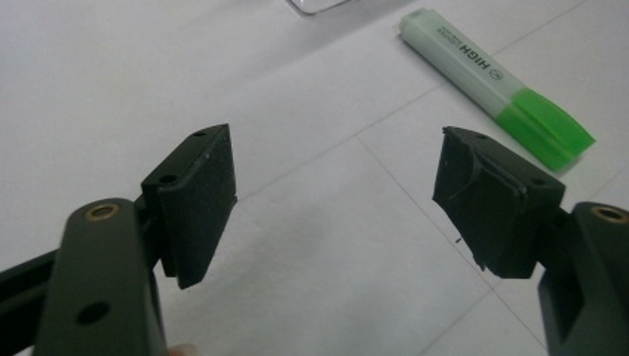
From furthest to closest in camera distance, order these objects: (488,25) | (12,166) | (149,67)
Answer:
1. (488,25)
2. (149,67)
3. (12,166)

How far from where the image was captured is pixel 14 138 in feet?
0.509

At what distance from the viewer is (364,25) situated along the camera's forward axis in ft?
0.676

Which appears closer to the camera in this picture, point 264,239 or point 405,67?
point 264,239

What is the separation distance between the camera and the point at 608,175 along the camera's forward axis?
16.0 centimetres

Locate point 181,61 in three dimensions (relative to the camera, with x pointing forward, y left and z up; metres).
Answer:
(0.186, 0.077, 0.068)

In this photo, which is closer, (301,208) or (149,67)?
(301,208)

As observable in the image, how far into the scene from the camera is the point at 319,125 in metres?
0.167

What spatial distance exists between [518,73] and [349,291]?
164 mm

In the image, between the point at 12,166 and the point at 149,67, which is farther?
the point at 149,67

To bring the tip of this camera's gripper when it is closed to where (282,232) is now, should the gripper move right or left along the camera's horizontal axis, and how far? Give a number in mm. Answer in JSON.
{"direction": "left", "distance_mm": 19}

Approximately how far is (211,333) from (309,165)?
0.082 m

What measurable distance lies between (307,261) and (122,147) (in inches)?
4.18

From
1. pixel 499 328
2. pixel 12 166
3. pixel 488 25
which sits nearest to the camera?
pixel 499 328

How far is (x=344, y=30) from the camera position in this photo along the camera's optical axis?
0.203m

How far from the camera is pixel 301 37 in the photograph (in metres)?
0.198

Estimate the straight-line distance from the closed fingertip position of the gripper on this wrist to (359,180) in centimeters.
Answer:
4.9

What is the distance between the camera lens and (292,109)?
17.2 cm

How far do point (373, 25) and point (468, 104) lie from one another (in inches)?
3.12

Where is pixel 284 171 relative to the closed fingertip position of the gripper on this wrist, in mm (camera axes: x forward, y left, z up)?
(46, 19, -1)

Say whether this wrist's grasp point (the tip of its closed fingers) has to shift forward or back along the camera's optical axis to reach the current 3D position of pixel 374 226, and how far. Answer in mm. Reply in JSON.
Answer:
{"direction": "forward", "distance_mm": 35}

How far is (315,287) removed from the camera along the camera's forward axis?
129mm

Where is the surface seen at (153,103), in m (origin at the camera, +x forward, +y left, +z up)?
(0.170, 0.086, 0.040)

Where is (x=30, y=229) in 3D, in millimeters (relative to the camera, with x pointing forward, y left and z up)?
(134, 120, -21)

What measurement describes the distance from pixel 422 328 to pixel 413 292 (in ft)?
0.043

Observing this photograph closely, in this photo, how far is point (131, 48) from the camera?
18.9 cm

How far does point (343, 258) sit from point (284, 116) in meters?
0.080
